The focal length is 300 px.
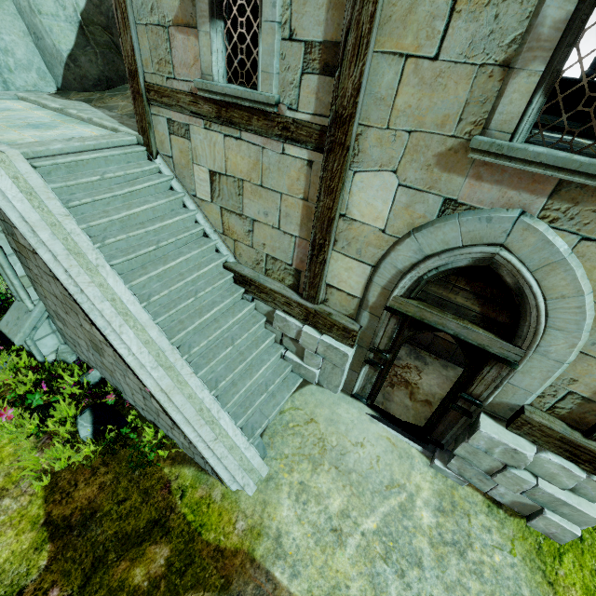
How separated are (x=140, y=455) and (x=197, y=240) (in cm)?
387

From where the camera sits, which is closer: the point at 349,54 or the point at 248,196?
the point at 349,54

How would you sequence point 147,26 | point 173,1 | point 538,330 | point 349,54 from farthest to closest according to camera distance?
point 147,26, point 173,1, point 538,330, point 349,54

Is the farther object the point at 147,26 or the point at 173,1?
the point at 147,26

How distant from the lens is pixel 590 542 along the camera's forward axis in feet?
14.8

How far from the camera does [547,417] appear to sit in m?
3.98

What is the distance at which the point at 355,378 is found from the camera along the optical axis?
18.7ft

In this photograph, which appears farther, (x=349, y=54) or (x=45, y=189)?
(x=45, y=189)

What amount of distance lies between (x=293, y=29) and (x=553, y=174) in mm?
3211

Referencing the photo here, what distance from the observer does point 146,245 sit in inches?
201

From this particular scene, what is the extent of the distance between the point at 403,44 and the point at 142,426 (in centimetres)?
647

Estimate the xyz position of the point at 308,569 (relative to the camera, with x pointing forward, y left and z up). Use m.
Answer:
(4.01, -0.14, -3.65)

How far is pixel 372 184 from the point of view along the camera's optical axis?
12.6ft

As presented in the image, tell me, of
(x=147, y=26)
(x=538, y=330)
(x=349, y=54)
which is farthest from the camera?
(x=147, y=26)

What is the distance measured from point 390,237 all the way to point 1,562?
6494mm

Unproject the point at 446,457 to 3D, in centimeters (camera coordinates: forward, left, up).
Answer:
(516, -257, -276)

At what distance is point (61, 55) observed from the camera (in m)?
7.55

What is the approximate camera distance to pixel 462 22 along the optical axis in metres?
2.70

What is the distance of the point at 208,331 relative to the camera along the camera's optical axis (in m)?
5.28

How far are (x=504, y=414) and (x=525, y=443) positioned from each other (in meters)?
0.41

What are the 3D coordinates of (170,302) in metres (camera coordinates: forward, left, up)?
(5.10, 2.17, -0.07)

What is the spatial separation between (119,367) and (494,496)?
20.4ft

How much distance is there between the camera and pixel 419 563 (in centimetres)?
419
